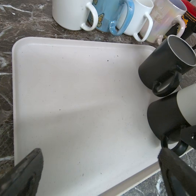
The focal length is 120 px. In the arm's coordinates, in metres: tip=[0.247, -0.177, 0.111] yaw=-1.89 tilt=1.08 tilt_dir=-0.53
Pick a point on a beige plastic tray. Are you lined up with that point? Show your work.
Beige plastic tray: pixel (79, 100)
Going straight down, the gripper lands at: (73, 164)
Error right in the image ≈ 0.000 m
Error up in the image ≈ 0.093 m
Image right, in the arm's axes = (cos(yaw), sin(yaw)) = (cos(-1.89), sin(-1.89)) = (-0.314, -0.949)
Image up, in the arm's axes = (-sin(yaw), cos(yaw)) = (0.949, -0.314)
Move = error right × image right + error up × image up = 0.000 × (-0.314, -0.949) + 0.093 × (0.949, -0.314) = (0.088, -0.029) m
New position = tip + move = (0.247, -0.177) + (0.088, -0.029) = (0.335, -0.206) m
Length of the move = √(0.088² + (-0.029)²) = 0.093 m
Lined up (within 0.02 m)? 0.093 ≥ 0.02, so no
